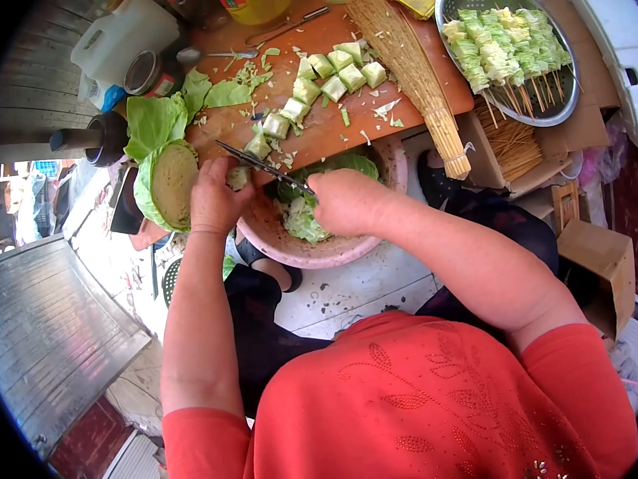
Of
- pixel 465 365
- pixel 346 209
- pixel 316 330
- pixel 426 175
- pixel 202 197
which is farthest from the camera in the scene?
pixel 316 330

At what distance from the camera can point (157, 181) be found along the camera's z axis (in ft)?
0.942

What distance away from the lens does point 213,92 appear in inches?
13.84

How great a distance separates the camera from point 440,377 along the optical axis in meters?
0.151

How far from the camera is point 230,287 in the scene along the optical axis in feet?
1.433

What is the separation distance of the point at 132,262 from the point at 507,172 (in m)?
1.276

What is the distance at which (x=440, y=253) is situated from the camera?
0.208m

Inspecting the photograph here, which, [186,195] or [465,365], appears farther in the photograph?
[186,195]

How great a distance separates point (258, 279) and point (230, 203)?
230 millimetres

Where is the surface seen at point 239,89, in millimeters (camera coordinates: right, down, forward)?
(-142, -254, 349)

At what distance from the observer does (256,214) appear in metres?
0.573

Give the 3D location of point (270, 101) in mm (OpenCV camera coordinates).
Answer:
(-85, -229, 360)

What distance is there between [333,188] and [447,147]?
0.700ft

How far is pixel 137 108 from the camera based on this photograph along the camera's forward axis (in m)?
0.316

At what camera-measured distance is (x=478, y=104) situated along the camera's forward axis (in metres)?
0.388

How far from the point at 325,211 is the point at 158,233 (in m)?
0.390

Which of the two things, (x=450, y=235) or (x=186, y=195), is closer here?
(x=450, y=235)

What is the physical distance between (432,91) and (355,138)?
14.8cm

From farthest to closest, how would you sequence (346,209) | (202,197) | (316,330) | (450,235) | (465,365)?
1. (316,330)
2. (202,197)
3. (346,209)
4. (450,235)
5. (465,365)

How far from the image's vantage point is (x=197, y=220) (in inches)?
12.34

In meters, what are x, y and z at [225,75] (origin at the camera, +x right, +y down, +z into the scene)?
(-0.177, -0.290, 0.347)

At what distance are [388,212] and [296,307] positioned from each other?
0.588 m
